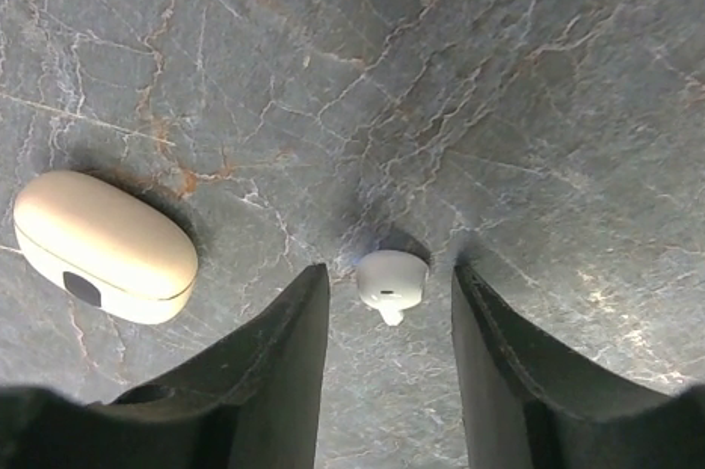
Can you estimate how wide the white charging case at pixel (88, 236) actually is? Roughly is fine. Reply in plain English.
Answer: About 5 centimetres, judging by the image.
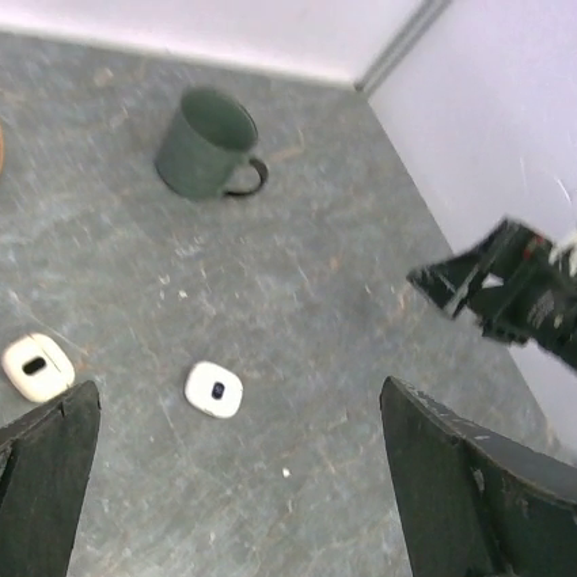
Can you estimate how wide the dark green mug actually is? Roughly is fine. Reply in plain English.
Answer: About 12 centimetres, judging by the image.
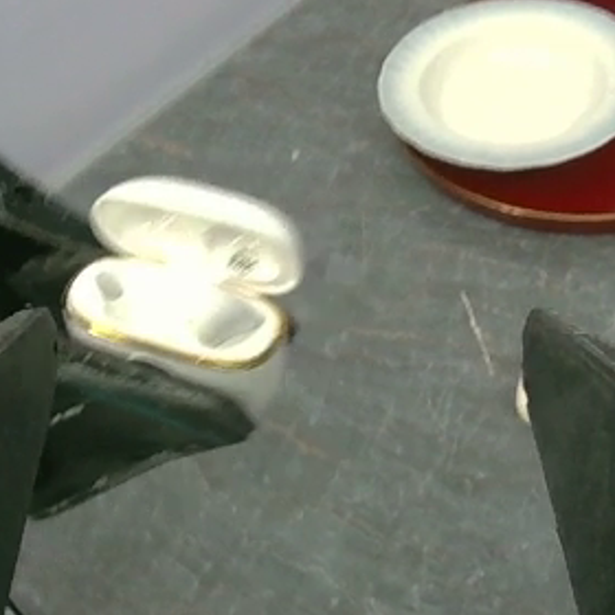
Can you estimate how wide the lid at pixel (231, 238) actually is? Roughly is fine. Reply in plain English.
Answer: About 2 centimetres, judging by the image.
